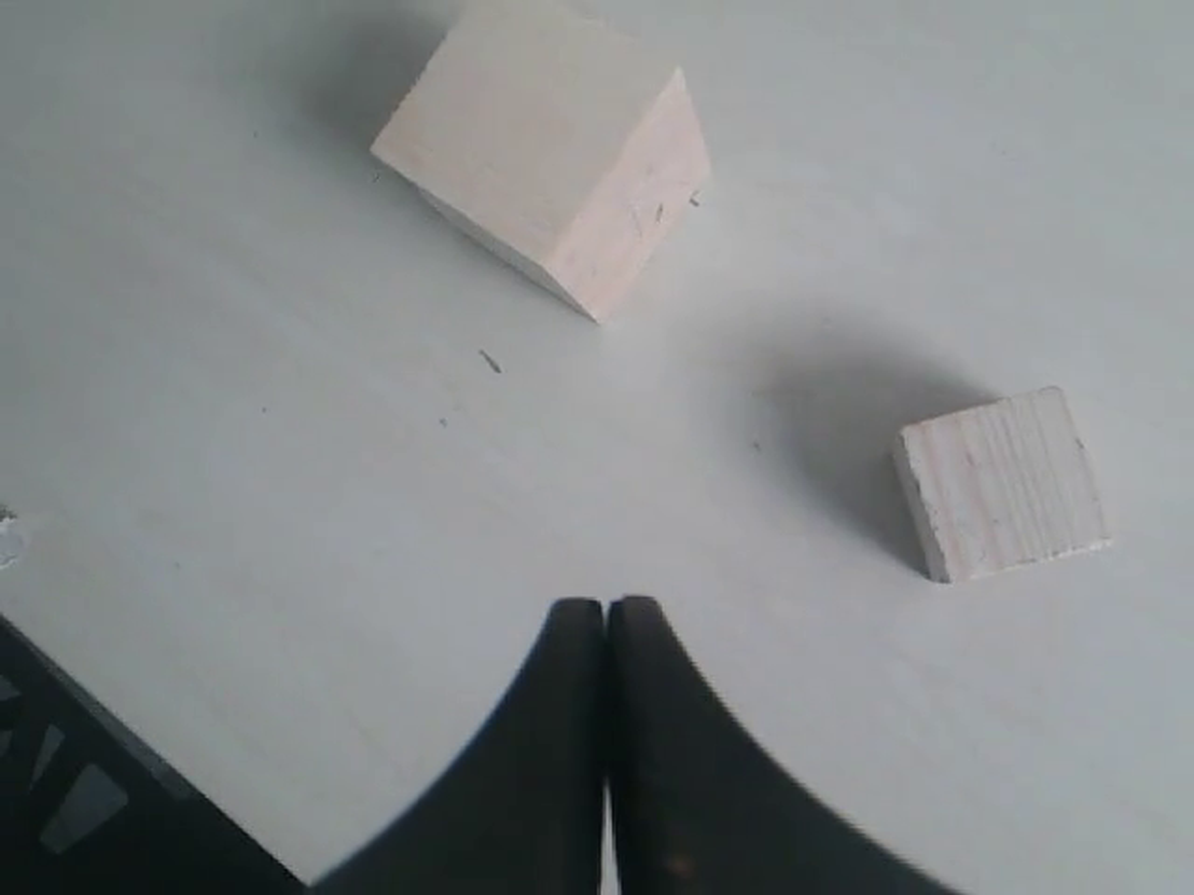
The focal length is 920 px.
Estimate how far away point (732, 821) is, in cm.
7.0
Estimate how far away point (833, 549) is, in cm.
34.1
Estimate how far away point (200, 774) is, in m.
0.396
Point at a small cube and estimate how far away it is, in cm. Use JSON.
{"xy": [997, 476], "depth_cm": 28.3}
